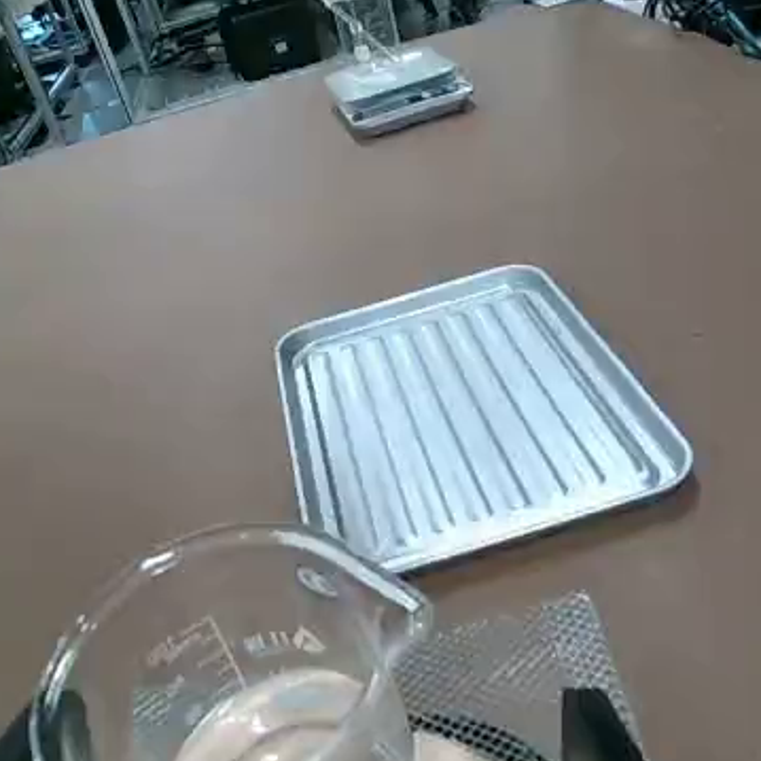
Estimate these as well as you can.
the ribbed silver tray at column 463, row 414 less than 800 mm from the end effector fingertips yep
